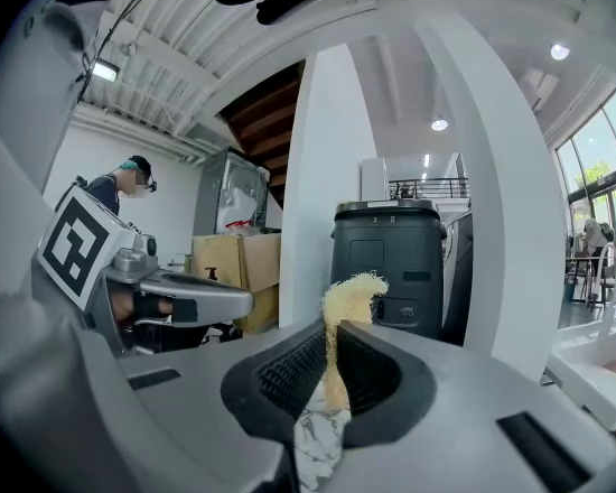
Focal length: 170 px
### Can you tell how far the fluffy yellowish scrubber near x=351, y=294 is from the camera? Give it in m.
0.111 m

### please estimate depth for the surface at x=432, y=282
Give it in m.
0.592 m

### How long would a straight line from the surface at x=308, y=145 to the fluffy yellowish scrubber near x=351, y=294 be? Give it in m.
1.072 m

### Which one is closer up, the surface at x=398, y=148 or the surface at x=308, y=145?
the surface at x=308, y=145

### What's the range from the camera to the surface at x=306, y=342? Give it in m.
0.089 m

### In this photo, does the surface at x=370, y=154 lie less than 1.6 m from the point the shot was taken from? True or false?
false

